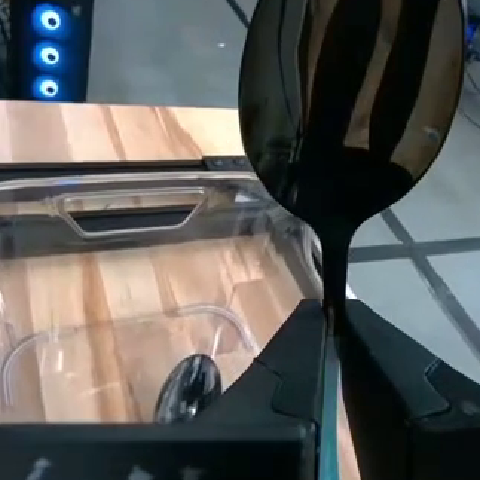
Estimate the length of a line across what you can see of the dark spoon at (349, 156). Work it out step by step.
Actual size ≈ 3.7 cm
Edges: (248, 156), (436, 156)
Apparent size = 436 - 248 = 188 px
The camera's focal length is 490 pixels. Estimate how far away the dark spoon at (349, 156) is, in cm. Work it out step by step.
Depth = focal length * actual size / apparent size = 490 * 3.7 / 188 = 9.6 cm
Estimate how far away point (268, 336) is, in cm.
33.2
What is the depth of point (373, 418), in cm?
7.9
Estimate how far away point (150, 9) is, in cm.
280.1
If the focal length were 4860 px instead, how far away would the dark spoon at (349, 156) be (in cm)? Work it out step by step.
Depth = focal length * actual size / apparent size = 4860 * 3.7 / 188 = 95.6 cm
